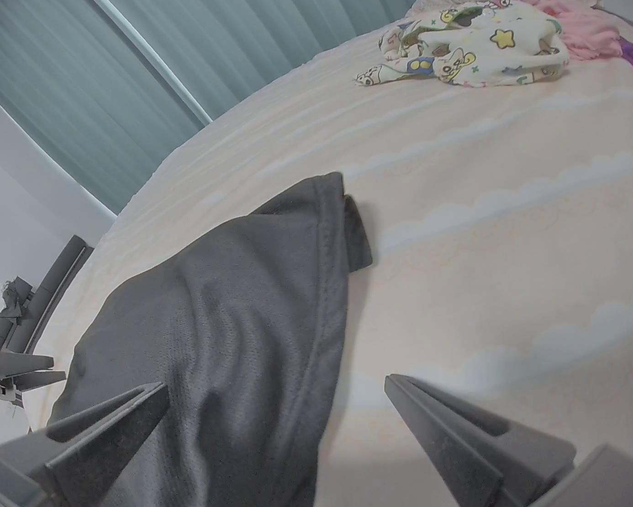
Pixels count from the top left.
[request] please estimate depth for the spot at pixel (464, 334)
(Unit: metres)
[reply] 0.087 m
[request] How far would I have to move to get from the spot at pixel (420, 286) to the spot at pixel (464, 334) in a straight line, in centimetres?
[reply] 2.9 cm
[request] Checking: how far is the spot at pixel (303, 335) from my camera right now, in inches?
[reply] 4.1 in
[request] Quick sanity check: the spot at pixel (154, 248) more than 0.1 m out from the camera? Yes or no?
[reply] yes
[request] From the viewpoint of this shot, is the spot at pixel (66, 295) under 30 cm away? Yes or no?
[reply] no
